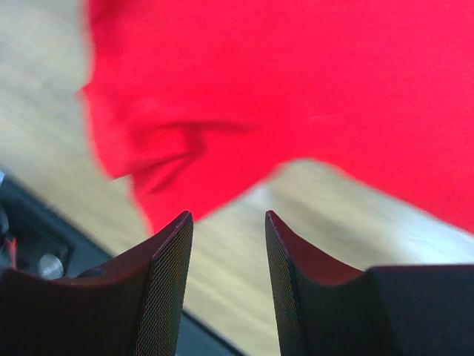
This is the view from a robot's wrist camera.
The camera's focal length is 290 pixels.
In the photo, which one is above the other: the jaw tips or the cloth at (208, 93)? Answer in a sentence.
In the photo, the cloth at (208, 93) is above the jaw tips.
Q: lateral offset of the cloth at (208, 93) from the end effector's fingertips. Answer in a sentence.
The lateral offset of the cloth from the gripper fingertips is 0.6 inches to the left.
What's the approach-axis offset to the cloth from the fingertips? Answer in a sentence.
Along the gripper's pointing direction, the cloth lies ahead of the fingertips by 3.9 inches.
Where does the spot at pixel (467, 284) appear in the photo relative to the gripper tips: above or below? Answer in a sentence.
In the photo, the spot at pixel (467, 284) is below the gripper tips.
